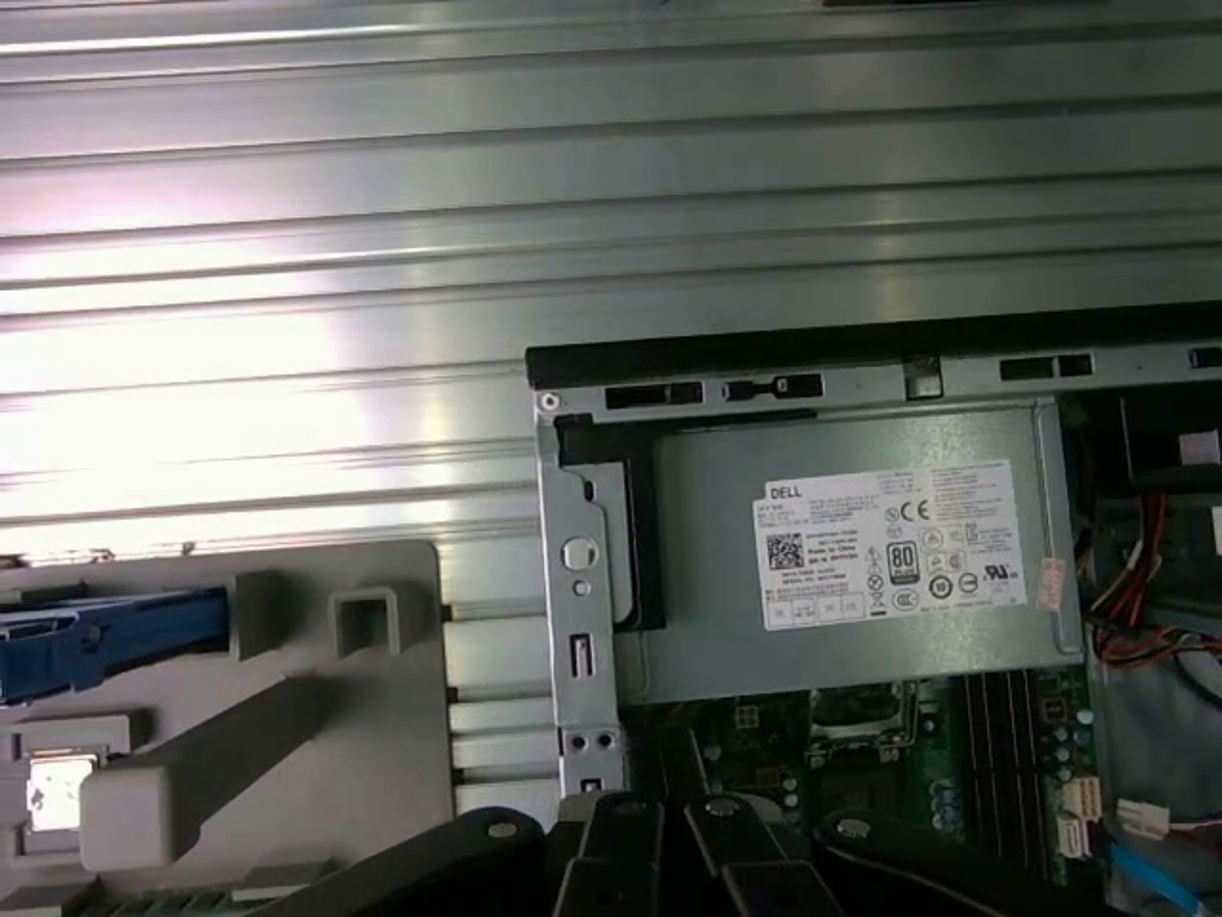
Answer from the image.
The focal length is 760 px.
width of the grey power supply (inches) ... 3.0
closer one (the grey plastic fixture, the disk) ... disk
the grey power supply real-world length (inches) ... 4.8
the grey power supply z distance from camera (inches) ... 8.6
